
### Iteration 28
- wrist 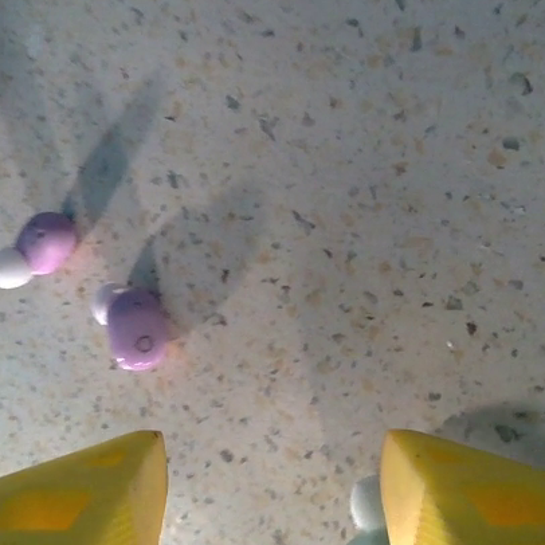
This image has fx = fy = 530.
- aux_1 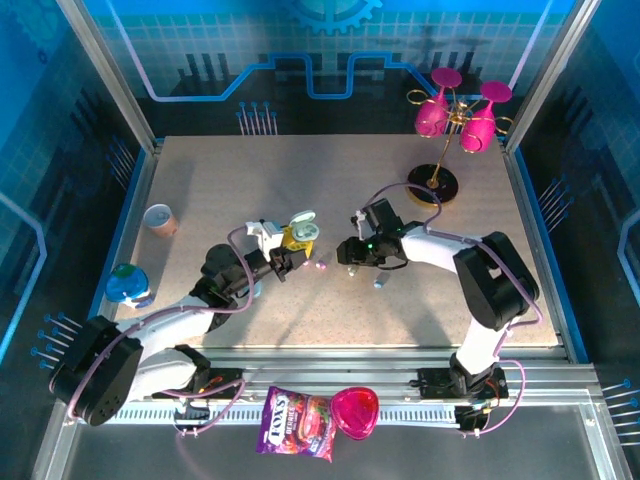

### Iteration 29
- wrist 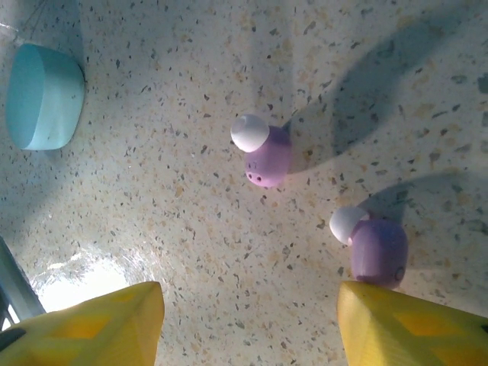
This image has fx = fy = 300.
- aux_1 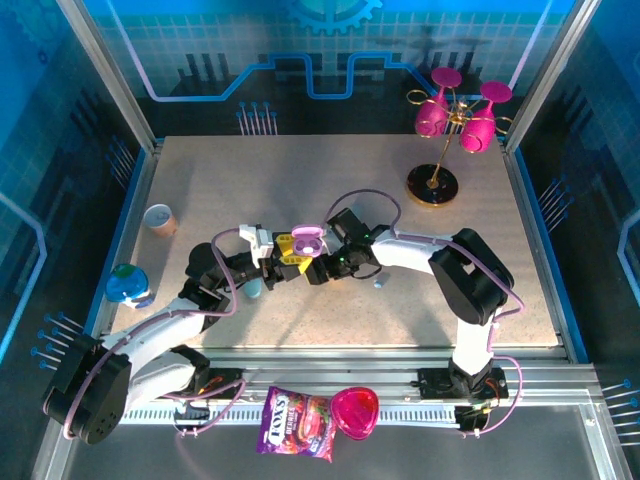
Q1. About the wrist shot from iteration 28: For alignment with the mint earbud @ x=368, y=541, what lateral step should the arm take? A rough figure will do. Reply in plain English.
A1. For the mint earbud @ x=368, y=541: 22 millimetres to the right.

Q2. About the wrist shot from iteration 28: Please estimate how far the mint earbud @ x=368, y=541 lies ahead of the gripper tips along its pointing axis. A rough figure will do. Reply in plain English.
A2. 9 millimetres along the approach axis.

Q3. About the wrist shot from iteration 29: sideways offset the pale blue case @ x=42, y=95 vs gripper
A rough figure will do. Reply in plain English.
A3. For the pale blue case @ x=42, y=95: 107 millimetres to the left.

